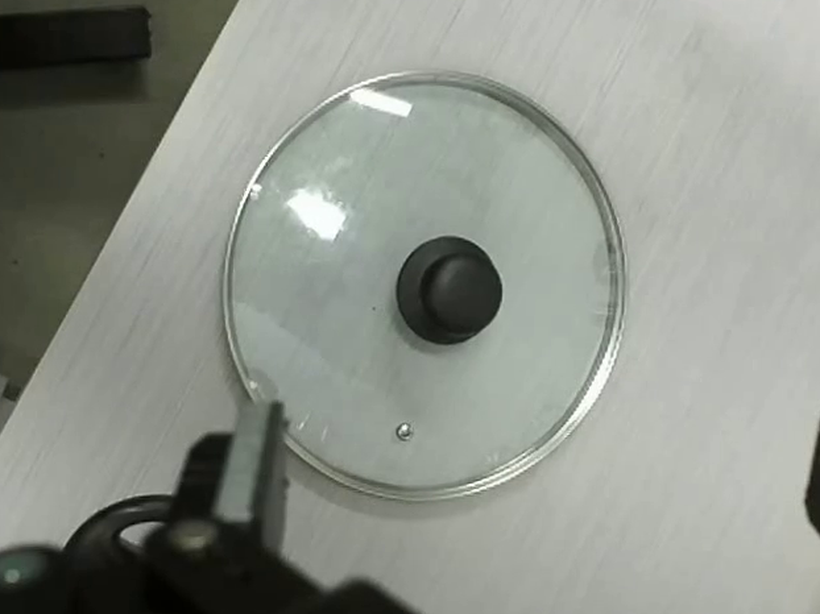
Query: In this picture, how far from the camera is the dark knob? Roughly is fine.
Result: 53 cm
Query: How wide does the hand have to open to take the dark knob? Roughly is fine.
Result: 6 cm
